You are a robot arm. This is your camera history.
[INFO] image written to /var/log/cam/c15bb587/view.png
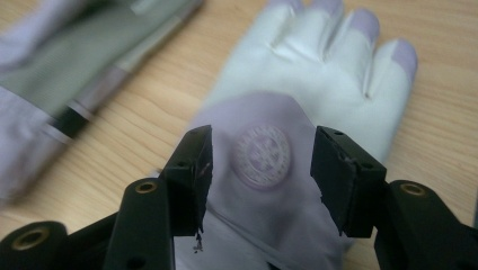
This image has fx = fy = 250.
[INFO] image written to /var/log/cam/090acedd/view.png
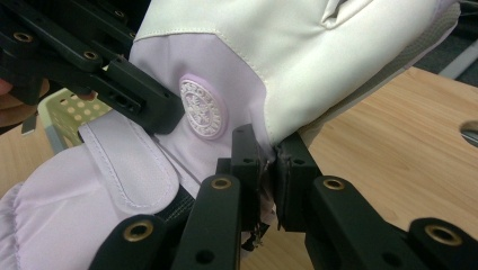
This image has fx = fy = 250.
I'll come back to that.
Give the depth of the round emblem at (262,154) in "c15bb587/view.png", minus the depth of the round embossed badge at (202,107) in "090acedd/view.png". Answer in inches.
1.3 inches
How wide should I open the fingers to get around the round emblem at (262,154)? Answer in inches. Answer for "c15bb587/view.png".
Approximately 1.3 inches
